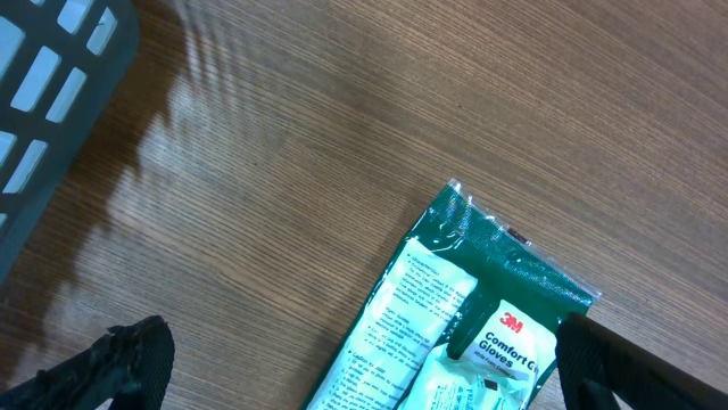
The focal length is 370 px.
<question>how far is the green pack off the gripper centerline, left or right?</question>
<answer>Something like 0.066 metres right.</answer>
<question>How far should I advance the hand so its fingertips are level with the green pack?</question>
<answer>Still 0.116 metres.</answer>
